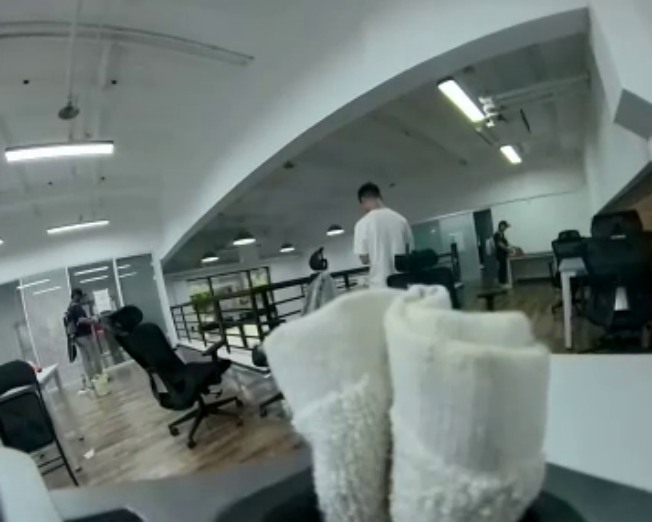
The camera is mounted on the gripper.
Query: So how far away from us is the spot at pixel (466, 103) in this picture?
Result: 2.93 metres
Query: what is distance of the spot at pixel (404, 119) to the camera
Result: 4.32 metres
Query: I'm checking: the spot at pixel (450, 196) further than 10 metres from the camera? Write 1 for yes and 0 for no.
Result: 0
Query: Am I right that the spot at pixel (207, 114) is closer to the camera than the spot at pixel (280, 229), or not? Write 1 for yes and 0 for no.
Result: 1
Query: What's the depth to the spot at pixel (587, 104)?
Result: 2.49 metres
